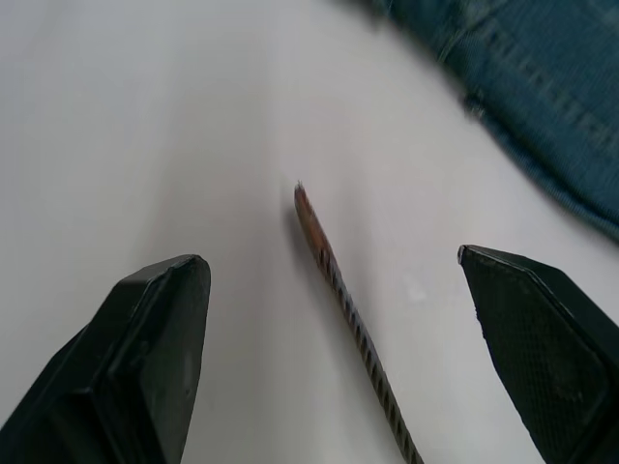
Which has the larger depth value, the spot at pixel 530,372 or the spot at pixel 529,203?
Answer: the spot at pixel 529,203
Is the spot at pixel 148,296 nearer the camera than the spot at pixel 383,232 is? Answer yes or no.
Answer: Yes.
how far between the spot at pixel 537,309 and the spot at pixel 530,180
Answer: I get 15 centimetres.
